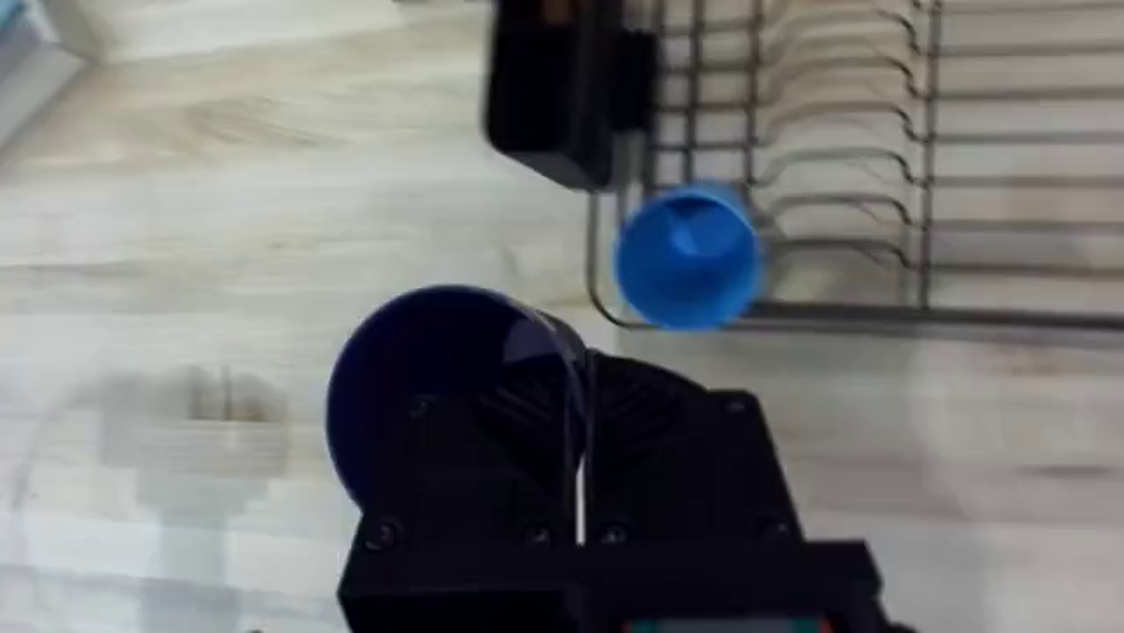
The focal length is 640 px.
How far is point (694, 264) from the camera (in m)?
0.432
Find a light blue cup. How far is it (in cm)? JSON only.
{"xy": [689, 245], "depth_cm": 43.6}
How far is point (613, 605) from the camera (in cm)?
10.7
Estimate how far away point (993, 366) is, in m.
0.398
